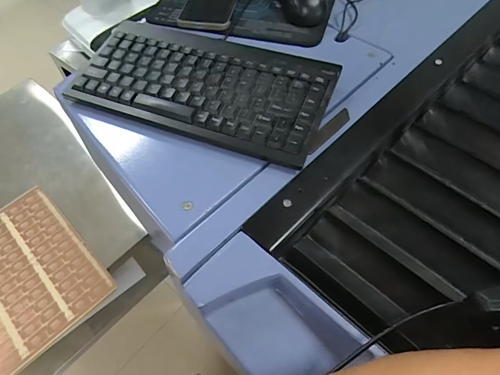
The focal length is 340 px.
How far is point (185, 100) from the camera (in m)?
0.376
